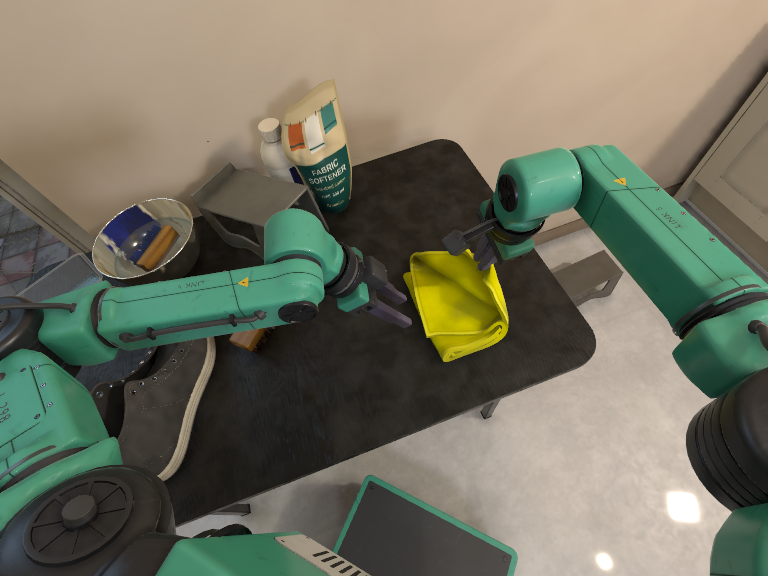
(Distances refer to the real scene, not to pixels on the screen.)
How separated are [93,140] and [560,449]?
141.9 centimetres

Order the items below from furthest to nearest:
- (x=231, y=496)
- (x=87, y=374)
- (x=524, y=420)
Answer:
1. (x=524, y=420)
2. (x=87, y=374)
3. (x=231, y=496)

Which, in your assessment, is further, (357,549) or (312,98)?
(357,549)

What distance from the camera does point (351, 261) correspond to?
1.545 ft

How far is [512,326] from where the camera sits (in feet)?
2.168

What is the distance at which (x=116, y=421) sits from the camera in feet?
1.849

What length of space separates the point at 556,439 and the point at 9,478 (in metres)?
1.294

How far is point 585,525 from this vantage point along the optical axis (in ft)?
3.603

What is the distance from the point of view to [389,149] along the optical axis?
0.957 m

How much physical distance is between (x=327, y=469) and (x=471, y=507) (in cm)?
45.6

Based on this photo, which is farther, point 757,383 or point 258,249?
point 258,249

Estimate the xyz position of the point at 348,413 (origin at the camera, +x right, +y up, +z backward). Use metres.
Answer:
(-0.056, -0.199, -0.614)

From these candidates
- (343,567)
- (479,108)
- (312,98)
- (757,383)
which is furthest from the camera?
(479,108)

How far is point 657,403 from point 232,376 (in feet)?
4.251

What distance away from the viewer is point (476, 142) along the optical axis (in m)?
1.036

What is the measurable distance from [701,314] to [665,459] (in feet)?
3.842

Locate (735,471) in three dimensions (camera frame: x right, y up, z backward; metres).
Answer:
(0.218, -0.114, -0.240)

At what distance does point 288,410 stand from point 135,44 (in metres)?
0.636

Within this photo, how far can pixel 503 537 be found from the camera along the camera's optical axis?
1103 mm

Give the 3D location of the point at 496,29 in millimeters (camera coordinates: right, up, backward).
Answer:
(233, 535, -802)

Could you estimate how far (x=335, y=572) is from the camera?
28.7 cm

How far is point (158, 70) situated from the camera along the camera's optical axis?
25.92 inches

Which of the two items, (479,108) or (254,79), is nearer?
(254,79)
